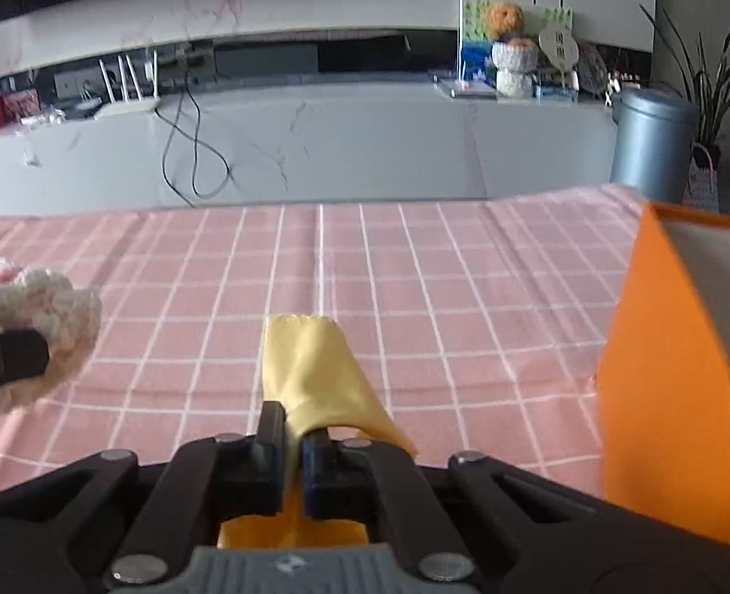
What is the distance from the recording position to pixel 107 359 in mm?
321

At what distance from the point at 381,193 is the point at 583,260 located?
3.760ft

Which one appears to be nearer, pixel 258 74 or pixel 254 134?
pixel 254 134

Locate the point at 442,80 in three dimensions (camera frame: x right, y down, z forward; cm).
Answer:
(26.1, -68.7, 156.5)

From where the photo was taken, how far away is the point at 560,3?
4.682ft

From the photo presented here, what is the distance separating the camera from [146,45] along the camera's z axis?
1.453m

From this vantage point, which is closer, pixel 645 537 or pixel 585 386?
pixel 645 537

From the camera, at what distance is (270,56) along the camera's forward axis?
4.982ft

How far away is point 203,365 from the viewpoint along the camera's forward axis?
319 millimetres

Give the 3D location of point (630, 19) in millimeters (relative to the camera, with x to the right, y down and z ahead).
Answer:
(946, -934, 1441)

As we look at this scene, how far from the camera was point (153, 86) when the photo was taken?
1.469 meters

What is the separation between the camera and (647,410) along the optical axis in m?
0.198

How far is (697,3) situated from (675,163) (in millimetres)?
778

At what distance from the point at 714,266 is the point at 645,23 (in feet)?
5.620

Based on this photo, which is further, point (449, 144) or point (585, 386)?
point (449, 144)

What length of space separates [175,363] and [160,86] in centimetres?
145.8

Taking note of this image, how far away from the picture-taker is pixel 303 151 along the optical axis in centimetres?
144.5
